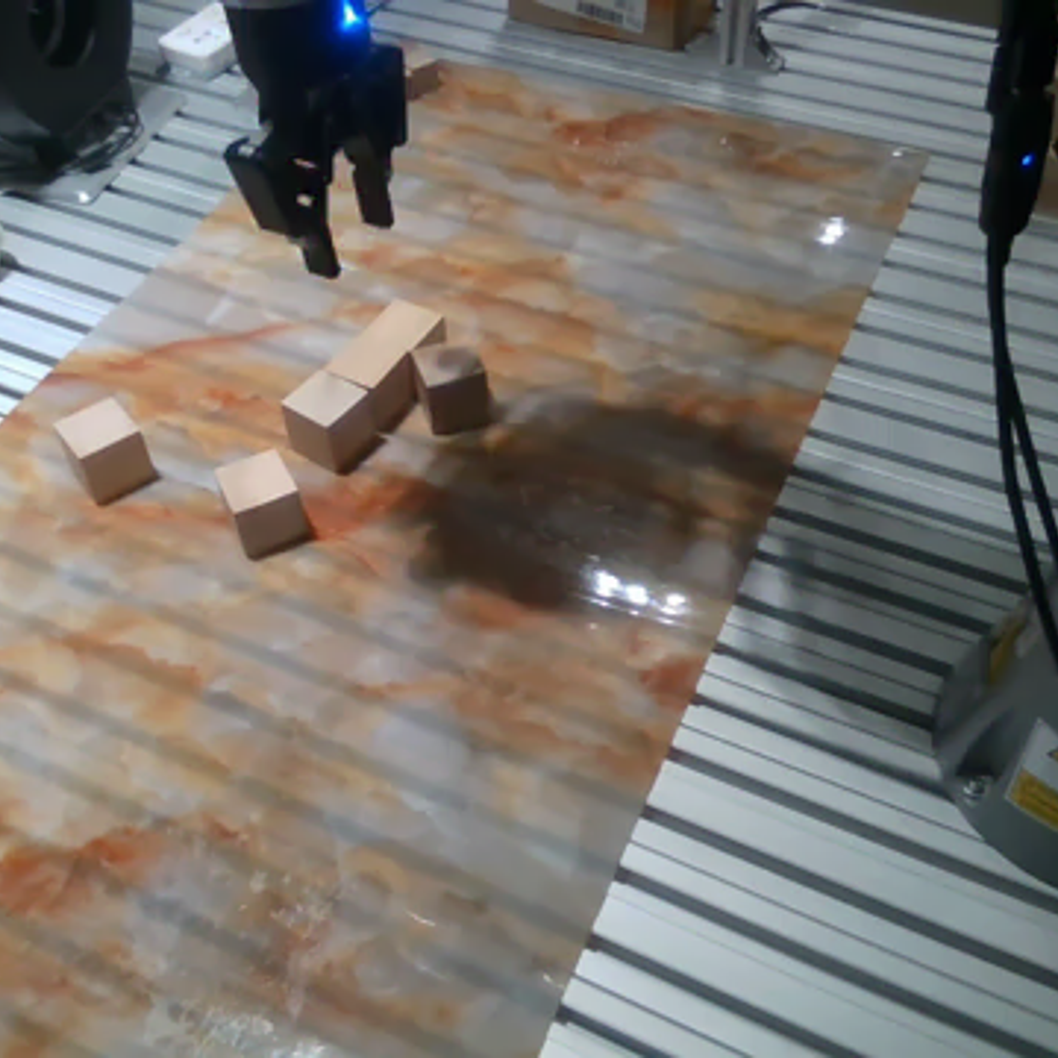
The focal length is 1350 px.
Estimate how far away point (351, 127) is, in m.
0.79
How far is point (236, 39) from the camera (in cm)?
72.4
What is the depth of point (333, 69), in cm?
72.3
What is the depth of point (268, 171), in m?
0.73
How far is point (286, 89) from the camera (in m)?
0.73
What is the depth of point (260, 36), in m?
0.71
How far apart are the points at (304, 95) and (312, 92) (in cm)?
0.8
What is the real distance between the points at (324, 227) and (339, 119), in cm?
6.2
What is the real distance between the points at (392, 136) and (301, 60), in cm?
11.6
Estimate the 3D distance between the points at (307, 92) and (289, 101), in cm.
1.4
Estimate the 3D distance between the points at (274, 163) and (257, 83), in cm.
4.3
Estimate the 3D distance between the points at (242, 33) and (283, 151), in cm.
7.7
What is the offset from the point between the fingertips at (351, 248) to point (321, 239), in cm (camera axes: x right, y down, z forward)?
-1.2, 0.3, -4.2
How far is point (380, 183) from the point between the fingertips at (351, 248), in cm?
4.4
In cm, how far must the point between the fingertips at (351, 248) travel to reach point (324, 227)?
4.7
